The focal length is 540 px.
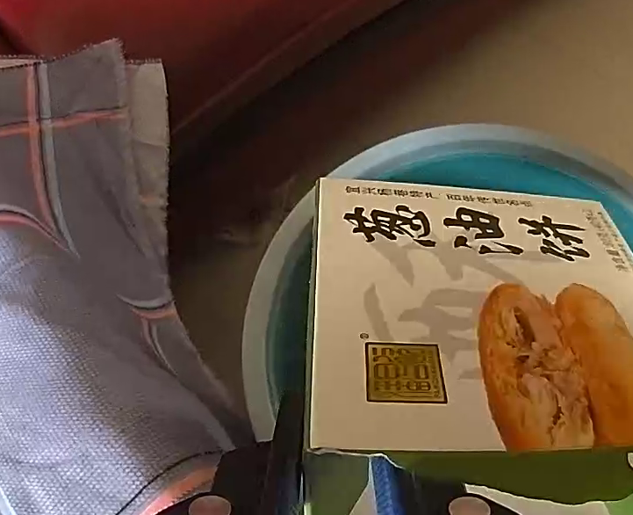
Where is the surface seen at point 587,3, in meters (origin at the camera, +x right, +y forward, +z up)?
(0.593, 0.987, 0.567)

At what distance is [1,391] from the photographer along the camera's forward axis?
0.582 feet

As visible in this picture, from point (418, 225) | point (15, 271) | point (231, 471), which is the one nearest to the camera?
point (231, 471)

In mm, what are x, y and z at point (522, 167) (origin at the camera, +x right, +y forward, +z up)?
(113, 278, 50)

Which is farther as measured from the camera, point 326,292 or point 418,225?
point 418,225

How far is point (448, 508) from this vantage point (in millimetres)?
77

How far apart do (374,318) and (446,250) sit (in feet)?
0.11

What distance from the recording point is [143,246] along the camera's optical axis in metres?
0.39

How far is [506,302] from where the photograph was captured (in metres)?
0.12

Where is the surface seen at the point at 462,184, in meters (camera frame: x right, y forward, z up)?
(0.081, 0.292, 0.041)

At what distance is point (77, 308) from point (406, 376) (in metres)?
0.15

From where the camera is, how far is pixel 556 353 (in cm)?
10.8

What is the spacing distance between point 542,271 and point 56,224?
32.0 centimetres

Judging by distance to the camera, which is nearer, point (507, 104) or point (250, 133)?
point (250, 133)

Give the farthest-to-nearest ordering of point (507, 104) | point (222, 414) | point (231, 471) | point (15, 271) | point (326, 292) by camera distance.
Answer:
1. point (507, 104)
2. point (222, 414)
3. point (15, 271)
4. point (326, 292)
5. point (231, 471)

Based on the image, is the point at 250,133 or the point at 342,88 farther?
the point at 342,88

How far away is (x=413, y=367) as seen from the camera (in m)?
0.10

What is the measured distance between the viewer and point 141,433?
0.17m

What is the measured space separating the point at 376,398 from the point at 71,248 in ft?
0.99

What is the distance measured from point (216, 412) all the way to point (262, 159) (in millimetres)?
392

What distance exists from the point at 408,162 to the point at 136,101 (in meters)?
0.23

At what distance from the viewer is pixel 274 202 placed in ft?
2.49

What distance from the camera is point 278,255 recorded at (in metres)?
0.25
